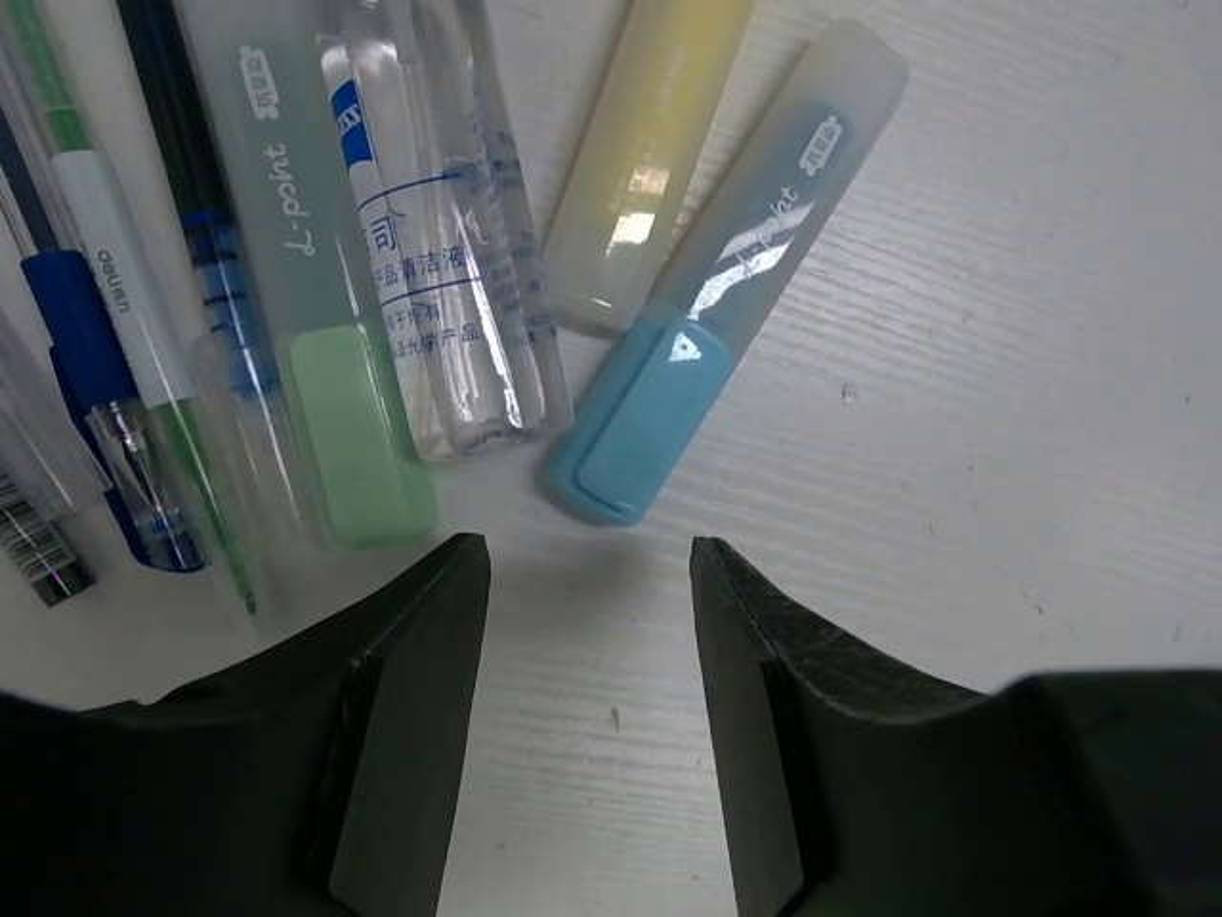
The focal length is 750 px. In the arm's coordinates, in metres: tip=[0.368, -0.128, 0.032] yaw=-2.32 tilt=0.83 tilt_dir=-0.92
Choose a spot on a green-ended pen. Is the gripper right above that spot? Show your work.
Green-ended pen: pixel (86, 180)
Going straight down, the gripper lands at: (574, 534)
Error right in the image ≈ -0.093 m
Error up in the image ≈ 0.072 m
Image right, in the arm's axes = (cos(yaw), sin(yaw)) = (cos(-2.32), sin(-2.32)) = (-0.681, -0.732)
Image up, in the arm's axes = (-sin(yaw), cos(yaw)) = (0.732, -0.681)
Move = error right × image right + error up × image up = -0.093 × (-0.681, -0.732) + 0.072 × (0.732, -0.681) = (0.116, 0.019) m
Target = tip + move = (0.368, -0.128) + (0.116, 0.019) = (0.484, -0.109) m
Distance to move = √(0.116² + 0.019²) = 0.118 m
Lined up (within 0.02 m)? 0.118 ≥ 0.02, so no
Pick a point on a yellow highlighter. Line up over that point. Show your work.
Yellow highlighter: pixel (642, 144)
Going straight down, the gripper lands at: (574, 534)
Error right in the image ≈ 0.013 m
Error up in the image ≈ 0.082 m
Image right, in the arm's axes = (cos(yaw), sin(yaw)) = (cos(-2.32), sin(-2.32)) = (-0.681, -0.732)
Image up, in the arm's axes = (-sin(yaw), cos(yaw)) = (0.732, -0.681)
Move = error right × image right + error up × image up = 0.013 × (-0.681, -0.732) + 0.082 × (0.732, -0.681) = (0.051, -0.065) m
Target = tip + move = (0.368, -0.128) + (0.051, -0.065) = (0.419, -0.193) m
Distance to move = √(0.051² + (-0.065)²) = 0.083 m
Already lined up (within 0.02 m)? 0.083 ≥ 0.02, so no
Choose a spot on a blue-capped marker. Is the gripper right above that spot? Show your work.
Blue-capped marker: pixel (739, 256)
Going straight down, the gripper lands at: (574, 534)
Error right in the image ≈ 0.033 m
Error up in the image ≈ 0.060 m
Image right, in the arm's axes = (cos(yaw), sin(yaw)) = (cos(-2.32), sin(-2.32)) = (-0.681, -0.732)
Image up, in the arm's axes = (-sin(yaw), cos(yaw)) = (0.732, -0.681)
Move = error right × image right + error up × image up = 0.033 × (-0.681, -0.732) + 0.060 × (0.732, -0.681) = (0.021, -0.065) m
Target = tip + move = (0.368, -0.128) + (0.021, -0.065) = (0.389, -0.193) m
Distance to move = √(0.021² + (-0.065)²) = 0.068 m
Lined up (within 0.02 m)? 0.068 ≥ 0.02, so no
